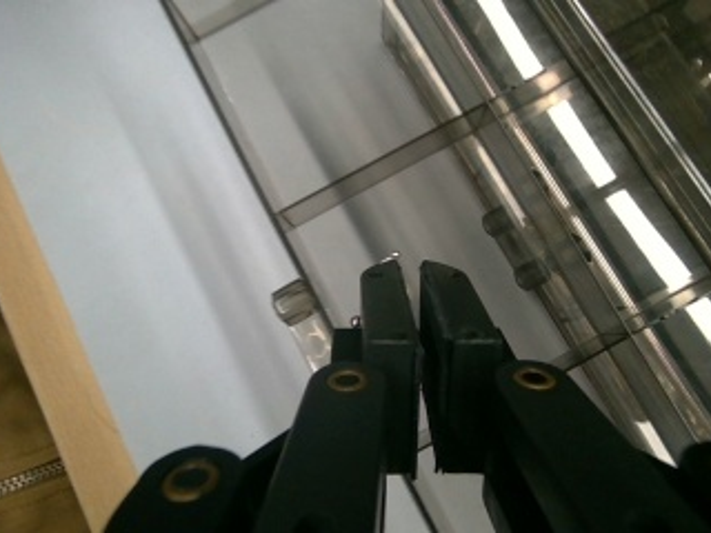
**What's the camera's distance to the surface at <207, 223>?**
around 22.0cm

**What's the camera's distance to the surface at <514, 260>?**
around 19.5cm

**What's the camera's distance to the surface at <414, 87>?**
around 22.2cm

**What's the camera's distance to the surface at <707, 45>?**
around 22.5cm

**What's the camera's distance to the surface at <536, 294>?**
around 20.9cm

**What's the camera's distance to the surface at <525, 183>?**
around 16.9cm

